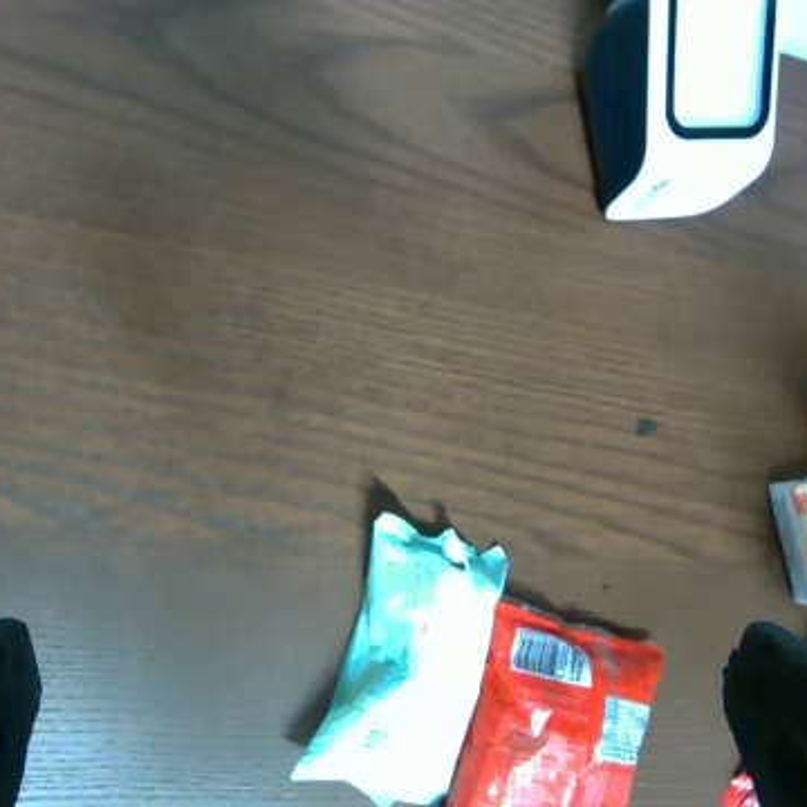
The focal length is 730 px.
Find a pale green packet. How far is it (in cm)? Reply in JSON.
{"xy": [386, 740], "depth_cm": 33.6}
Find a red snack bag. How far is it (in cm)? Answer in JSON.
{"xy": [572, 675], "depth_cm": 36.5}
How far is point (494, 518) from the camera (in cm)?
39.5
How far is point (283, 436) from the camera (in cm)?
36.5
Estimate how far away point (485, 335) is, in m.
0.408
